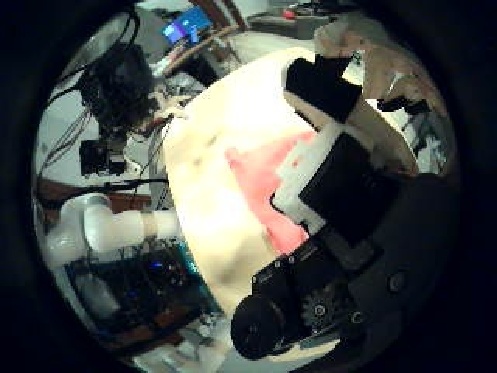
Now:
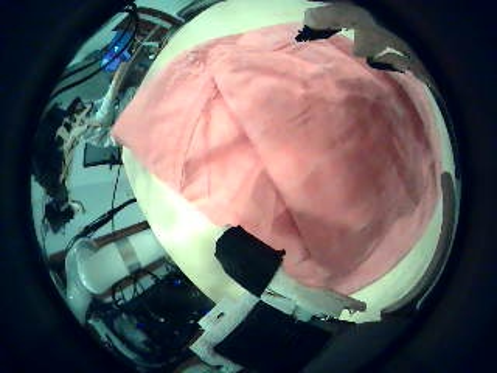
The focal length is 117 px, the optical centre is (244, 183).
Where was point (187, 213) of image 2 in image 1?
[233, 213]
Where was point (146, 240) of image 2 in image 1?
[169, 219]
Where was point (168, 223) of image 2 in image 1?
[207, 214]
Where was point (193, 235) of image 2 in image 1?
[230, 228]
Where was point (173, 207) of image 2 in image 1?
[221, 205]
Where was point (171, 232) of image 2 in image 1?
[206, 221]
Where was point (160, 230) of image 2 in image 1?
[191, 216]
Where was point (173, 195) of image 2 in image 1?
[226, 197]
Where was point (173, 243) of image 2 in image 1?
[201, 229]
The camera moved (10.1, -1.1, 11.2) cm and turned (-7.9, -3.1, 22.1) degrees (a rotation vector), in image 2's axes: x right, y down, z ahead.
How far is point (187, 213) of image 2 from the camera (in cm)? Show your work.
In image 1: (233, 213)
Lens distortion: too large to triangulate
Depth ≈ 17.1 cm
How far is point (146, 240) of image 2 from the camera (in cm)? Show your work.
In image 1: (169, 219)
Lens distortion: too large to triangulate
Depth ≈ 24.4 cm
